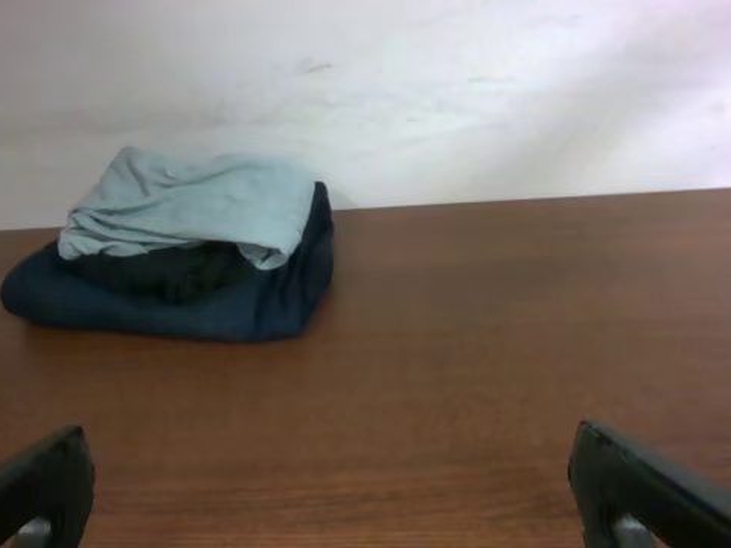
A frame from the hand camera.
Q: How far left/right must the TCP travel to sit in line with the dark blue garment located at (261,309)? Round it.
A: Something like 6cm to the left.
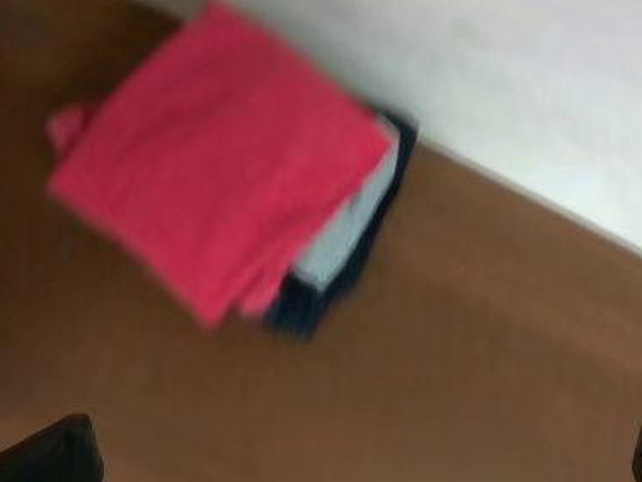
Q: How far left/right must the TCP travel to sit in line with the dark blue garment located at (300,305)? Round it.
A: Something like 7cm to the left.
